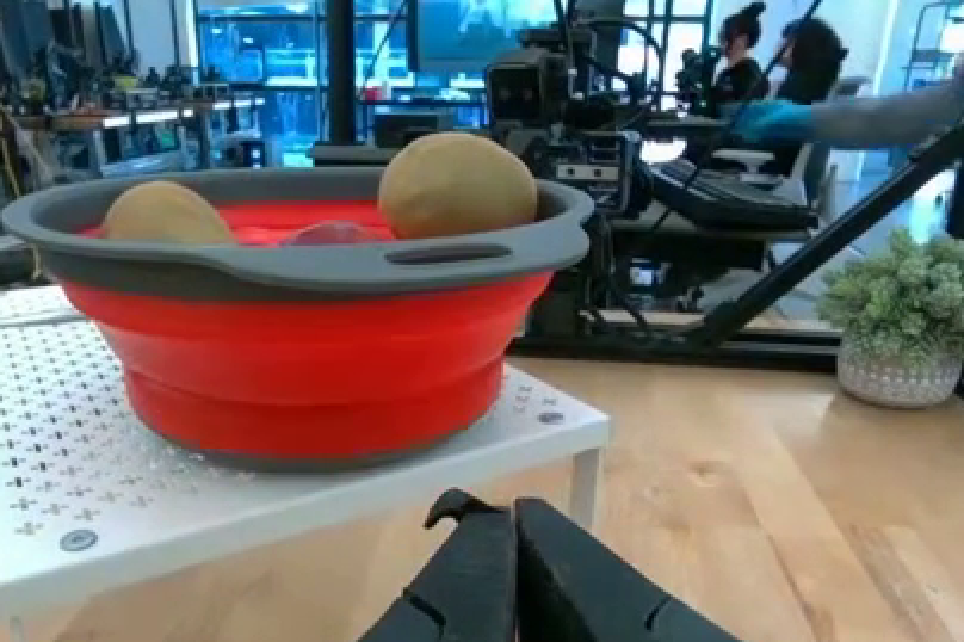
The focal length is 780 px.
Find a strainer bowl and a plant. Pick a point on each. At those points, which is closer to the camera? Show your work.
Strainer bowl: at (311, 344), depth ≈ 20.4 cm
Plant: at (919, 306), depth ≈ 59.7 cm
Compare the depths: 20.4 < 59.7
Answer: strainer bowl
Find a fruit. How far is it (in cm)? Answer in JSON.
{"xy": [459, 184], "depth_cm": 29.3}
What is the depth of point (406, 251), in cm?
18.6
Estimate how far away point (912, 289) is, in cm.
59.8
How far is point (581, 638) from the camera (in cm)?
7.0
